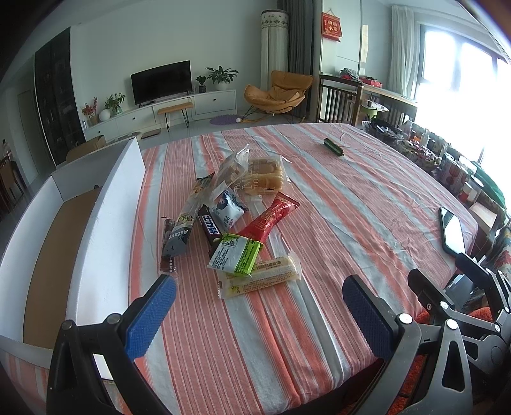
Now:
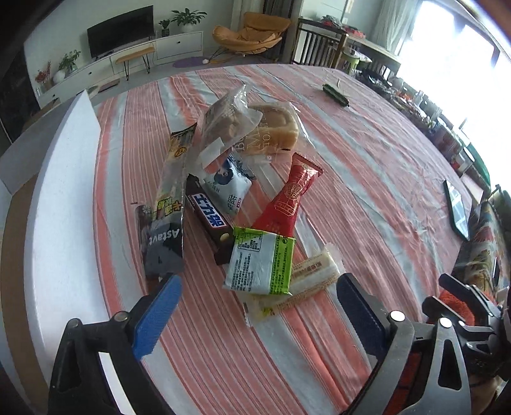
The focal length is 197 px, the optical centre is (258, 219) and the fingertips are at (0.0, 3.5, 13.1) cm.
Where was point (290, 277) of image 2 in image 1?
[253, 265]
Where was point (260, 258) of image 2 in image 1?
[234, 251]
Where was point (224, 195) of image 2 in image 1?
[222, 216]
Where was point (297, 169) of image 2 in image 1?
[276, 202]
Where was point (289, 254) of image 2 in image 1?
[254, 251]
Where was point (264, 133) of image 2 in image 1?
[255, 178]
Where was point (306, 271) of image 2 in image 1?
[268, 266]
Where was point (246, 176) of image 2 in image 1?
[240, 206]
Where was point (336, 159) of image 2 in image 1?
[318, 198]
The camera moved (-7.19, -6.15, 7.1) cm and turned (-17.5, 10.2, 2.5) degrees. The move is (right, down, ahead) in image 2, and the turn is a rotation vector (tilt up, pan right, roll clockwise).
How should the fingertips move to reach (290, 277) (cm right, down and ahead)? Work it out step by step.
Match in image 1: (253, 265)
Lens distortion: small
With the camera's turn undone = (253, 265) rotated by (17.5, -10.2, -2.5) degrees = (218, 205)
Shift in x = 218 - 290 = -72 px
Pixels from centre = 218 - 258 = -40 px
Depth = (focal length * move right - pixels from centre * move ahead) / shift = (197 * (-7.19) - (-40) * 7.1) / (-72) = (-1416.43 - (-284)) / (-72) = -1132.43 / (-72) = 15.7 cm
Right of the camera: about 2.7 cm
Down from the camera: about 4.8 cm
From the fingertips = (right, down, depth) - fingertips = (2.7, 4.8, 15.7) - (0.0, 3.5, 13.1) = (2.7, 1.3, 2.6) cm
If I closed now, would that point be between the fingertips? no
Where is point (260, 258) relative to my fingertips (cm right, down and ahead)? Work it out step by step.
Match in image 1: (234, 251)
Lens distortion: small
With the camera's turn undone = (234, 251) rotated by (17.5, -10.2, -2.5) degrees = (197, 192)
Shift in y = 192 - 258 = -66 px
Pixels from centre = 192 - 219 = -27 px
Depth = (focal length * move down - pixels from centre * move ahead) / shift = (197 * (-6.15) - (-27) * 7.1) / (-66) = (-1211.55 - (-191.7)) / (-66) = -1019.85 / (-66) = 15.5 cm
Right of the camera = (x - centre x) * depth / focal length = (260 - 258) * 15.5 / 197 = 0.2 cm
Down from the camera = (y - centre y) * depth / focal length = (258 - 219) * 15.5 / 197 = 3.1 cm
From the fingertips = (right, down, depth) - fingertips = (0.2, 3.1, 15.5) - (0.0, 3.5, 13.1) = (0.2, -0.4, 2.4) cm
If I closed now, would that point be between the fingertips? no
